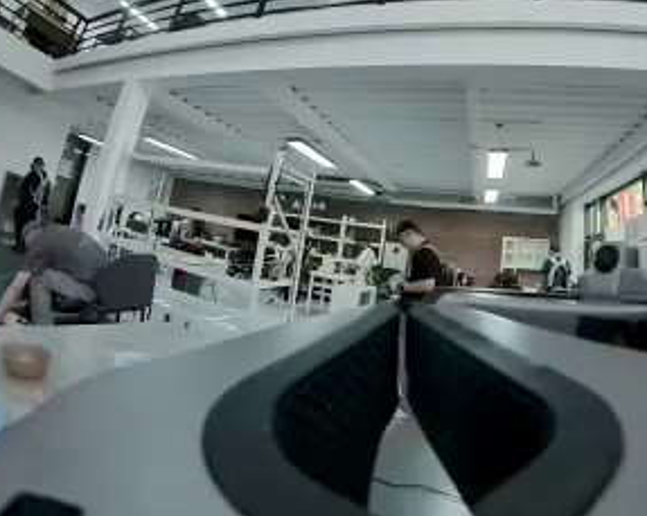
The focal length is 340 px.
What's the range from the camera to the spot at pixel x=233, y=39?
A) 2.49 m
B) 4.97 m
A)

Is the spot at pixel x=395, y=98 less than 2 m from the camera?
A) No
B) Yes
A)

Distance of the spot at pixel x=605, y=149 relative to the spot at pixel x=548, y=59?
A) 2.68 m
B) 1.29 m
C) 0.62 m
A)

